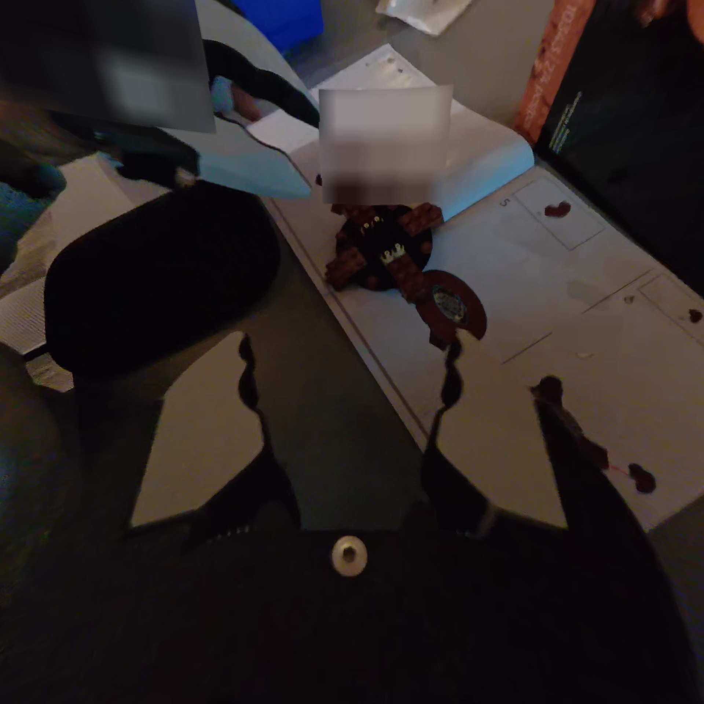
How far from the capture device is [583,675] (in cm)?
3.8

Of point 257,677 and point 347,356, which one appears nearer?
point 257,677

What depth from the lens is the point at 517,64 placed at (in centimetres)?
24.1

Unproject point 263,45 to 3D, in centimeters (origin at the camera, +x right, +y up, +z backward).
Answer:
(-4.5, 15.5, -14.9)

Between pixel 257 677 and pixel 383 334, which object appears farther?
pixel 383 334

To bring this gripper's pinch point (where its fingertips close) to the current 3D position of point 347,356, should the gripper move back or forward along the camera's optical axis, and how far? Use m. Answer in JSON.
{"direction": "forward", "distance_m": 0.047}

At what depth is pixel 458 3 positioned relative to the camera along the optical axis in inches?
10.64

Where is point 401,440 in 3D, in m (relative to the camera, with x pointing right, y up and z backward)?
(0.028, -0.051, -0.169)

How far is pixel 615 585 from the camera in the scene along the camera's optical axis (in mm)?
49

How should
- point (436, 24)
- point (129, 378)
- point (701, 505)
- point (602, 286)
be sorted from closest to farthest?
point (701, 505) → point (602, 286) → point (129, 378) → point (436, 24)

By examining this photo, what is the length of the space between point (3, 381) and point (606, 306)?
358mm

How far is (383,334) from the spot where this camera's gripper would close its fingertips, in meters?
0.052

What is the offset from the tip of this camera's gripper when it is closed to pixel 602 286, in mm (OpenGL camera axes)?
(150, 29, -32)

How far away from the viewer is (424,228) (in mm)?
192

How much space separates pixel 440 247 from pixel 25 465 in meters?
0.279

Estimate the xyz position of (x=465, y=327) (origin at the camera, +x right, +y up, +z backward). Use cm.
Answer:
(7.0, 1.5, -18.3)

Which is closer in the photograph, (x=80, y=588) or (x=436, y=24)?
(x=80, y=588)

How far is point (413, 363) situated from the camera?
0.596 feet

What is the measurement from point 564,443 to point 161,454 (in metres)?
0.098

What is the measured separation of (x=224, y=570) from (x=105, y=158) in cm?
40.7

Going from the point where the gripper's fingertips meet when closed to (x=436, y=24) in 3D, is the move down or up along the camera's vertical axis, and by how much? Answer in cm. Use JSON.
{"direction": "up", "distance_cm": 28.7}

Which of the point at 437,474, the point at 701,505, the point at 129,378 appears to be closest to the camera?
the point at 437,474

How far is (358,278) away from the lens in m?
0.195

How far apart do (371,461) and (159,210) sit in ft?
0.821

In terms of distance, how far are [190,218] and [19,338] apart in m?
0.179

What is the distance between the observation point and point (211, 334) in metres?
0.213

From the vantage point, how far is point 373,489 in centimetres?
16.4
